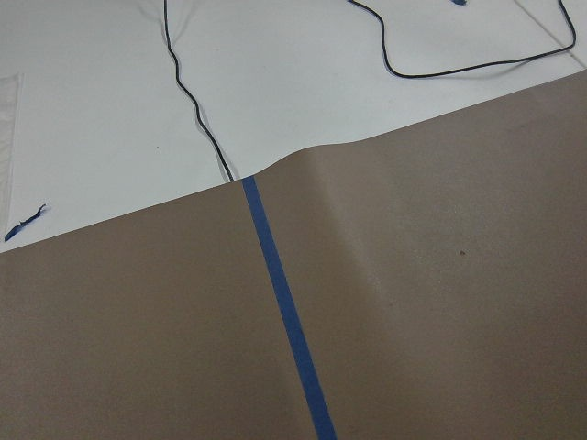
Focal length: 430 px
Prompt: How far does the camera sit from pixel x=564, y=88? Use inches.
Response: 13.5

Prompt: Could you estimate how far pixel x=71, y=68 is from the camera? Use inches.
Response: 24.1

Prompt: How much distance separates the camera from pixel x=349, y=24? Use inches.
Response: 23.2

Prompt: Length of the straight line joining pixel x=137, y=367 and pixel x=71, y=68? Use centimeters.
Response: 51.2

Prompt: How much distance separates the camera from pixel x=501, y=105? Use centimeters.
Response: 34.4

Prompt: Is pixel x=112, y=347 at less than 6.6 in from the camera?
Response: No

